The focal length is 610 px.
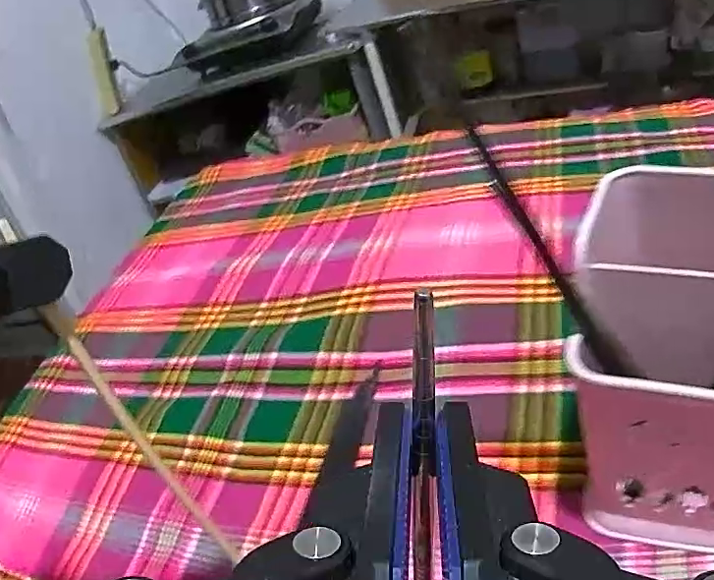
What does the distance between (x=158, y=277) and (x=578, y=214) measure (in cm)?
40.3

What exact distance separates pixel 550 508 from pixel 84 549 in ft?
0.950

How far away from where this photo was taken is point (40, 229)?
1.327m

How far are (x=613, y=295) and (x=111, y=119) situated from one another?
58.73 inches

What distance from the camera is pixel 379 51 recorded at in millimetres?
1279

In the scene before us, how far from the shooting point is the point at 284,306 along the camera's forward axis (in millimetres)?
481

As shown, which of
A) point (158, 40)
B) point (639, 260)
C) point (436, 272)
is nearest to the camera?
point (639, 260)

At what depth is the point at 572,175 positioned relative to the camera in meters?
0.506

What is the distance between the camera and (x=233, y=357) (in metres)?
0.448

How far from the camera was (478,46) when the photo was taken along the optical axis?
1.483 metres

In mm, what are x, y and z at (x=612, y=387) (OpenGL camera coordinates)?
(86, -34, -192)

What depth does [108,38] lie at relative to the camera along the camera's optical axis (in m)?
1.443

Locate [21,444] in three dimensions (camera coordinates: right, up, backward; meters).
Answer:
(-0.289, -0.132, -0.448)

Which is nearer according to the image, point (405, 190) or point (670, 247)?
point (670, 247)

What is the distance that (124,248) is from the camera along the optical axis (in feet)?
5.168

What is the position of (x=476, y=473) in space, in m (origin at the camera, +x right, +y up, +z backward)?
(0.019, -0.030, -0.096)

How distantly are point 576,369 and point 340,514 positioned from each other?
13.9cm

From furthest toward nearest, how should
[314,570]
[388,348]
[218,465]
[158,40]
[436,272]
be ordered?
[158,40], [436,272], [388,348], [218,465], [314,570]

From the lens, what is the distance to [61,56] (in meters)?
1.299

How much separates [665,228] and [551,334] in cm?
13.7

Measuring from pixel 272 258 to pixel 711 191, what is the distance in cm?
39.6

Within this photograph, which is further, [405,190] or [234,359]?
[405,190]

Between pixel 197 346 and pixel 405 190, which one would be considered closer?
pixel 197 346
